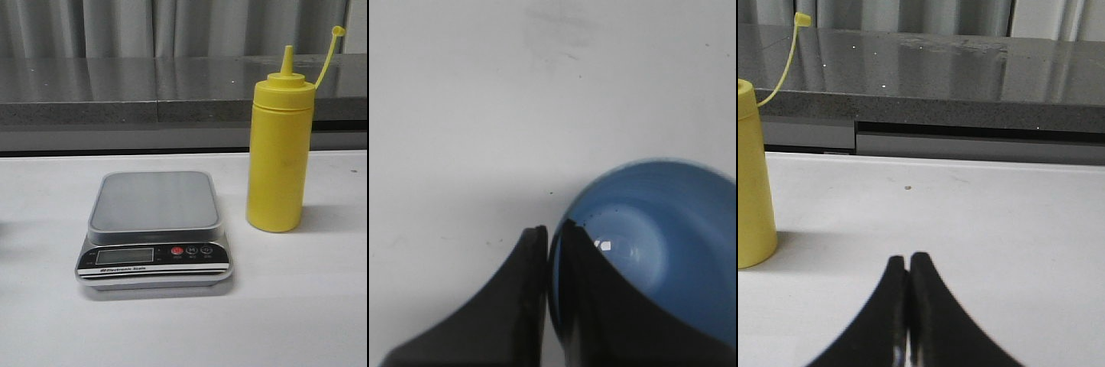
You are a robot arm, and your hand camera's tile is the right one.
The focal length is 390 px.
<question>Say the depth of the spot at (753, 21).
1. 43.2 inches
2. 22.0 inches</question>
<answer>1</answer>
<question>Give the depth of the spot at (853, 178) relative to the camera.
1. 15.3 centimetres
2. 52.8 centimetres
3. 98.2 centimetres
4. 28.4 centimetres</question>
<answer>2</answer>
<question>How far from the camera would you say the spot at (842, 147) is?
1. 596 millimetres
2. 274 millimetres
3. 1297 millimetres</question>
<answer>1</answer>
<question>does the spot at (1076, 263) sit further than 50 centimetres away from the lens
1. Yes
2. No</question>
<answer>2</answer>
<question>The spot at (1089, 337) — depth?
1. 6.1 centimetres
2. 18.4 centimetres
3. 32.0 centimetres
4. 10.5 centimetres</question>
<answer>3</answer>
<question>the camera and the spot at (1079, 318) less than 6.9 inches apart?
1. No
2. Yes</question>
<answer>1</answer>
